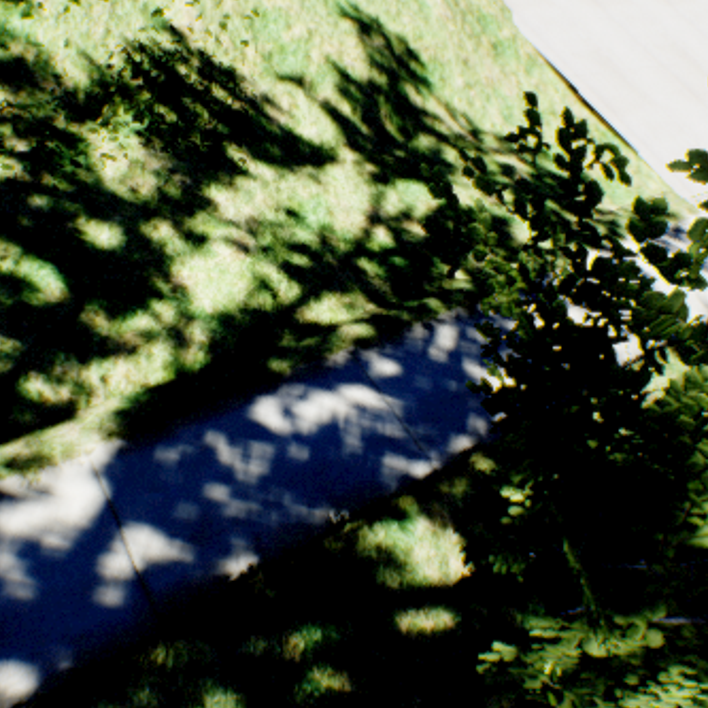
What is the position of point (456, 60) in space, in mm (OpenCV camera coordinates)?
(1353, -3954, 8839)

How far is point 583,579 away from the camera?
1.77 meters

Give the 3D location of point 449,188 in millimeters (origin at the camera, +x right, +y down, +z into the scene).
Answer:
(300, -540, 2163)

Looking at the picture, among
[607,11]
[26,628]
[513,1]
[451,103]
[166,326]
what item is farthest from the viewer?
[607,11]

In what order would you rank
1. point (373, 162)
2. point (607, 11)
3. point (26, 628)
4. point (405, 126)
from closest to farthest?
1. point (26, 628)
2. point (373, 162)
3. point (405, 126)
4. point (607, 11)

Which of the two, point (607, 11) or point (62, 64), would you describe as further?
point (607, 11)

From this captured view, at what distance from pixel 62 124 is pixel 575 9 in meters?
9.51

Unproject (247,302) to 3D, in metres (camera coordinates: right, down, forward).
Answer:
(-0.91, -0.45, 5.65)

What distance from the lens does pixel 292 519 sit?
182 inches

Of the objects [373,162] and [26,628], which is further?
[373,162]

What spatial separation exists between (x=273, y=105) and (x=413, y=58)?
2362 mm

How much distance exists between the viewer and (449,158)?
8.05 meters

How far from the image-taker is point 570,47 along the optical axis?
10661 millimetres

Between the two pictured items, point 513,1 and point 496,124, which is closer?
point 496,124

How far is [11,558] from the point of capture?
3.85m

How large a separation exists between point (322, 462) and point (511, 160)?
527 centimetres

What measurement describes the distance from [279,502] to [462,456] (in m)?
1.55

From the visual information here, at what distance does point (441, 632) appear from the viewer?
459cm

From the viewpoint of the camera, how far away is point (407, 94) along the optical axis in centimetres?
813

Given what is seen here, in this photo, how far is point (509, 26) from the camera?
10224 millimetres

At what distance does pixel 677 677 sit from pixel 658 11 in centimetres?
1447

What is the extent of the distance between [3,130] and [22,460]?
10.3 ft

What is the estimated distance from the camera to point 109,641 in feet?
12.6
